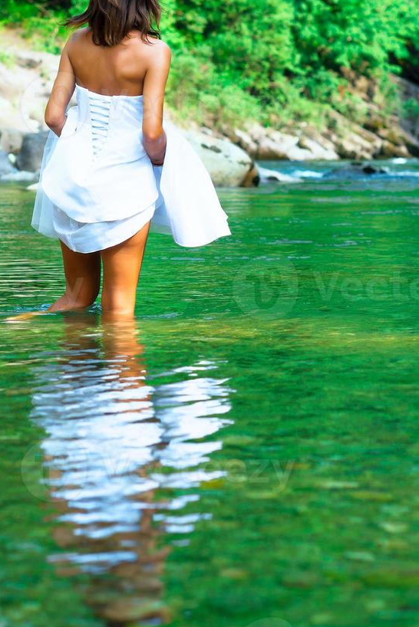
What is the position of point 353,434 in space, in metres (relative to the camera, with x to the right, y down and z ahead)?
(0.42, 0.35, 3.58)

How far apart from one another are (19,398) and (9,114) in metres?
24.0

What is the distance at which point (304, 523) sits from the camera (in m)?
2.77

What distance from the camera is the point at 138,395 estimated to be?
4.15 meters

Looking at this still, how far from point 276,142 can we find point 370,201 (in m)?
18.9

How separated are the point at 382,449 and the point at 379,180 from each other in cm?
1950

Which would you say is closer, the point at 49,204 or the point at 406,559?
the point at 406,559

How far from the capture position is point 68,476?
314 centimetres

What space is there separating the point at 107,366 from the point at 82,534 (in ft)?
6.77

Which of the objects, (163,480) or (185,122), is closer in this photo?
(163,480)

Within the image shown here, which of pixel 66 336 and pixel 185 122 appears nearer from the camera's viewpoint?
pixel 66 336

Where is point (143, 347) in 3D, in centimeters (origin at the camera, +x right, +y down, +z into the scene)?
(-28, 14, 518)

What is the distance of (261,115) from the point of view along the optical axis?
3816 cm

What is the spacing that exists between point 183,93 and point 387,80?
9546 mm

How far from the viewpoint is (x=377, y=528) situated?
107 inches

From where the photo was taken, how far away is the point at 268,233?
11.3 meters

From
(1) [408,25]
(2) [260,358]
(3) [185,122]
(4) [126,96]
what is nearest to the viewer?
(2) [260,358]

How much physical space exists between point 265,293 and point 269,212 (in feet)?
23.9

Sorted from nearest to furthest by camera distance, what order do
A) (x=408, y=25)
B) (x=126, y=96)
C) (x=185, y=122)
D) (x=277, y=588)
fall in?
(x=277, y=588) < (x=126, y=96) < (x=185, y=122) < (x=408, y=25)

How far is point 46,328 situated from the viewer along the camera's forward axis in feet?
18.8

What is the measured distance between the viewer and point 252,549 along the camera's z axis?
2.59 metres

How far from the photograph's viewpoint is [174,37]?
118 ft

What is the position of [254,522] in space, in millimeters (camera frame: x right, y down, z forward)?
(101, 472, 2771)
